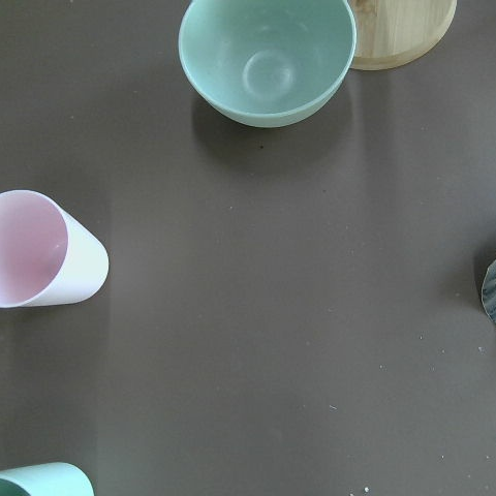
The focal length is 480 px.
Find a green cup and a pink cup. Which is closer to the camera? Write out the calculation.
Green cup: at (50, 479), depth ≈ 31.1 cm
Pink cup: at (31, 257), depth ≈ 37.3 cm
Comparison: 31.1 < 37.3
Closer: green cup
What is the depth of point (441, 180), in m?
0.389
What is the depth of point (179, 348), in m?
0.370
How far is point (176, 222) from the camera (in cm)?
39.2
